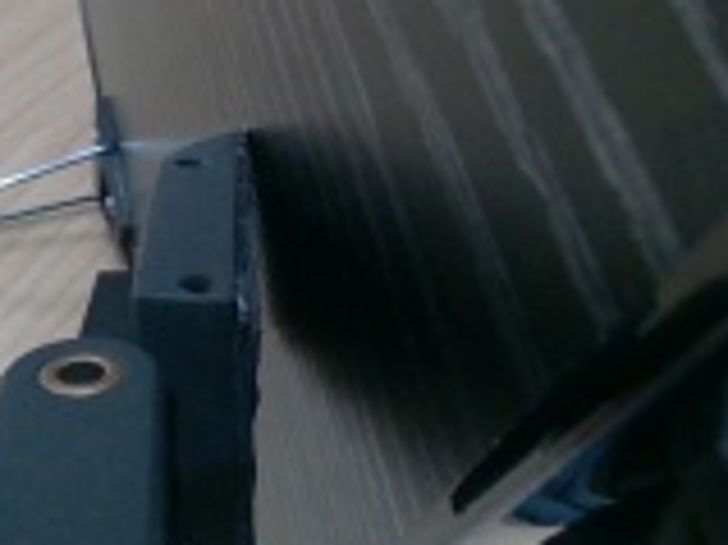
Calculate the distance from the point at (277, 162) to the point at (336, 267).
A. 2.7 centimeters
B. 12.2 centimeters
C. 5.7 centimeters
A

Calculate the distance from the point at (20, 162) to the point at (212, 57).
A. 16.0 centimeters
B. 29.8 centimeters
A

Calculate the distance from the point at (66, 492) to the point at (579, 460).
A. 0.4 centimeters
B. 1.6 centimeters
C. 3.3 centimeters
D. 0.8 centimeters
C

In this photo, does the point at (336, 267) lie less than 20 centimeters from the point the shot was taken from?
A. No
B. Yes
B

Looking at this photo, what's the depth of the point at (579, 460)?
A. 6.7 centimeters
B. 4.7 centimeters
A

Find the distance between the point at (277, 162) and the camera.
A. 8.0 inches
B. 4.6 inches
B

